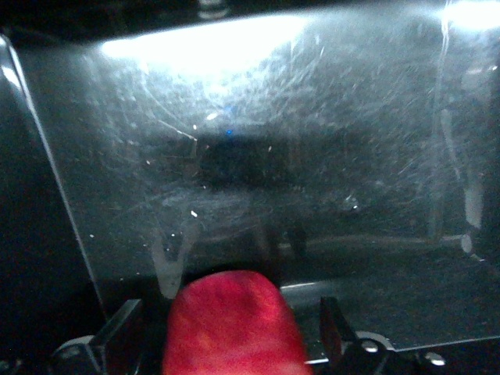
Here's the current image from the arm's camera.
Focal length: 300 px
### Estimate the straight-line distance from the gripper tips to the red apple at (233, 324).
3.3 cm

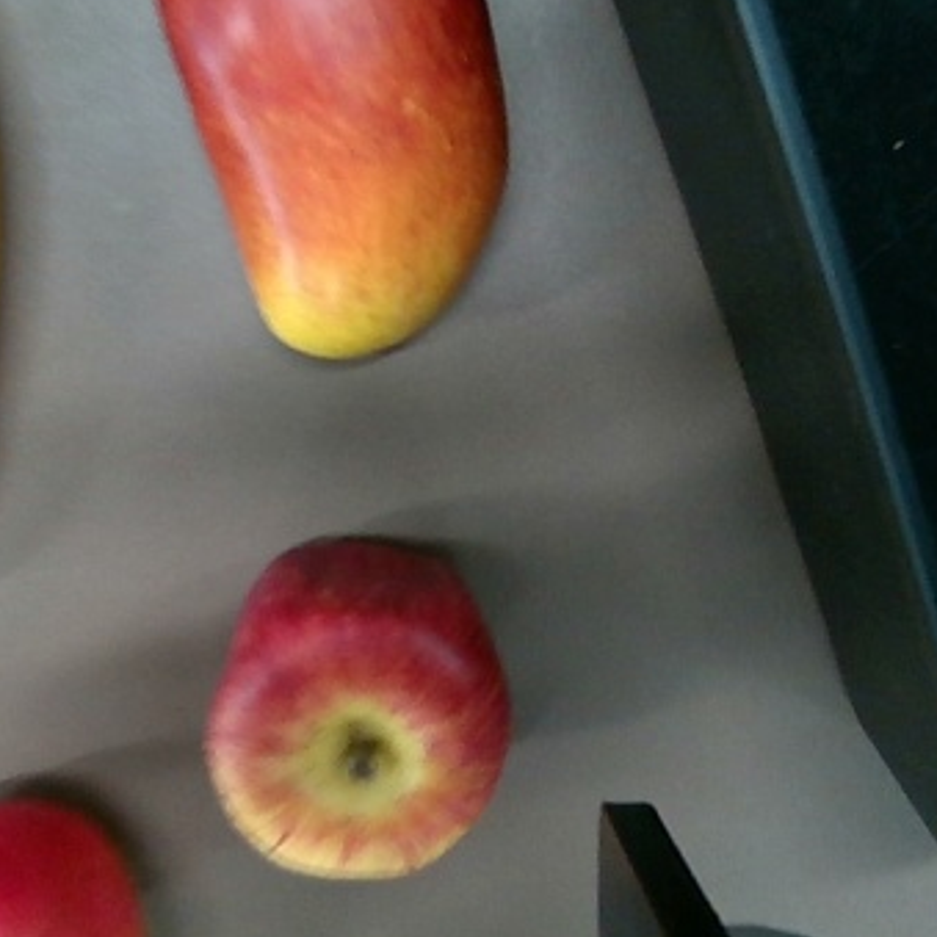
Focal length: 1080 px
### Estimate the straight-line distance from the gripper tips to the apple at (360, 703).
5.7 cm

